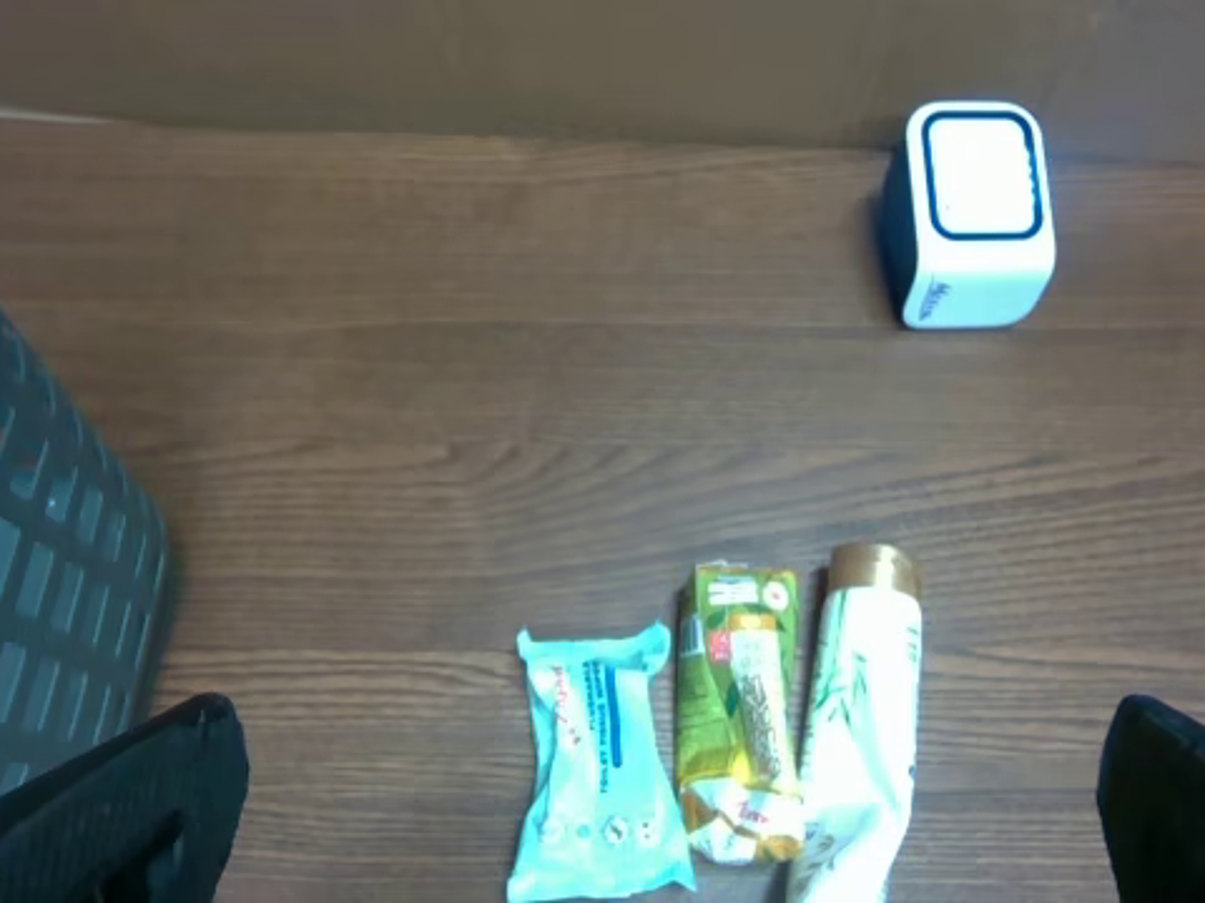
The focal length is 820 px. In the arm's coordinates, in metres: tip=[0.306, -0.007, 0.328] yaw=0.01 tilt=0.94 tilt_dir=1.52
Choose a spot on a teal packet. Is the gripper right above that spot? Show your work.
Teal packet: at (601, 851)
Going straight down, the gripper lands at: (601, 841)
Offset right in the picture ≈ 0.000 m
Offset up in the picture ≈ -0.004 m
Picture right, in the arm's axes = (cos(yaw), sin(yaw)) = (cos(0.01), sin(0.01)) = (1.000, 0.010)
Picture up, in the arm's axes = (-sin(yaw), cos(yaw)) = (-0.010, 1.000)
Move = offset right × picture right + offset up × picture up = 0.000 × (1.000, 0.010) + (-0.004) × (-0.010, 1.000) = (0.000, -0.004) m
Goal = tip + move = (0.306, -0.007) + (0.000, -0.004) = (0.306, -0.011) m
Length of the move = √(0.000² + (-0.004)²) = 0.004 m
Lined up (within 0.02 m)? 0.004 < 0.02, so yes
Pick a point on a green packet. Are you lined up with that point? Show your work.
Green packet: at (741, 603)
Going straight down, the gripper lands at: (601, 841)
Offset right in the picture ≈ 0.064 m
Offset up in the picture ≈ 0.105 m
Picture right, in the arm's axes = (cos(yaw), sin(yaw)) = (cos(0.01), sin(0.01)) = (1.000, 0.010)
Picture up, in the arm's axes = (-sin(yaw), cos(yaw)) = (-0.010, 1.000)
Move = offset right × picture right + offset up × picture up = 0.064 × (1.000, 0.010) + 0.105 × (-0.010, 1.000) = (0.063, 0.106) m
Goal = tip + move = (0.306, -0.007) + (0.063, 0.106) = (0.369, 0.099) m
Length of the move = √(0.063² + 0.106²) = 0.123 m
Lined up (within 0.02 m)? 0.123 ≥ 0.02, so no
